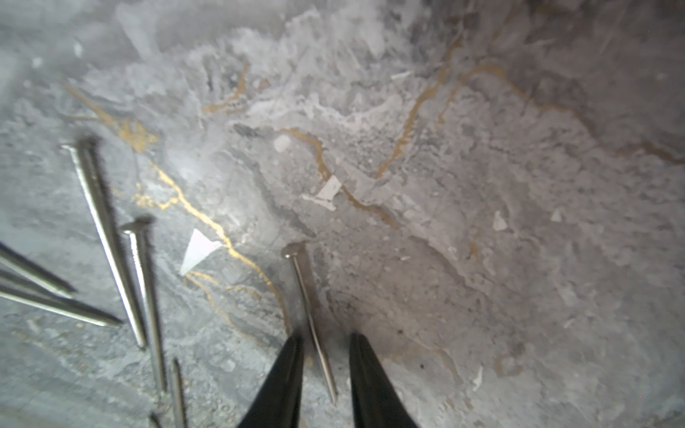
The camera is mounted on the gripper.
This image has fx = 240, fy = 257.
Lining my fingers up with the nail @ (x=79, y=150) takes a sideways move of 7.7 centimetres left.
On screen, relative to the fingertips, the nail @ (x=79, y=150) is higher.
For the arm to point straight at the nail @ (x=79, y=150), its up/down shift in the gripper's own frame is 7.1 centimetres up.
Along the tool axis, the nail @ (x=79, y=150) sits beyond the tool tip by 0.9 centimetres.
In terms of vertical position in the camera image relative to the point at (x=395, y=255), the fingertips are further down.
